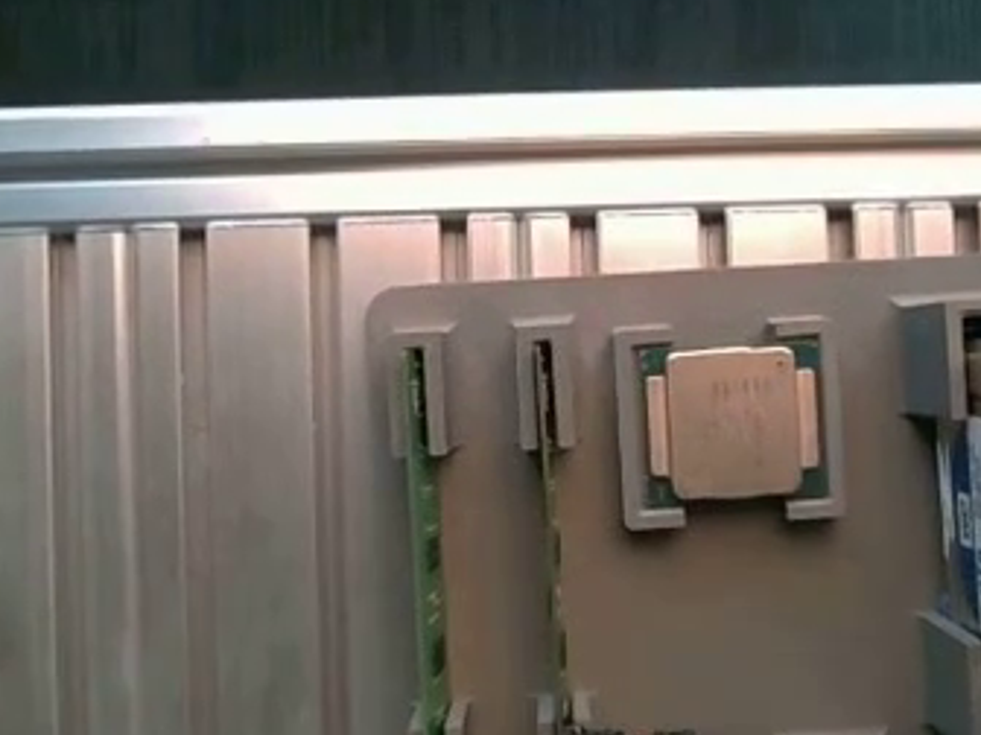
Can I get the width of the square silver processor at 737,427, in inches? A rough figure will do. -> 2 inches
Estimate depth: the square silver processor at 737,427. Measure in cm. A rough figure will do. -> 33 centimeters
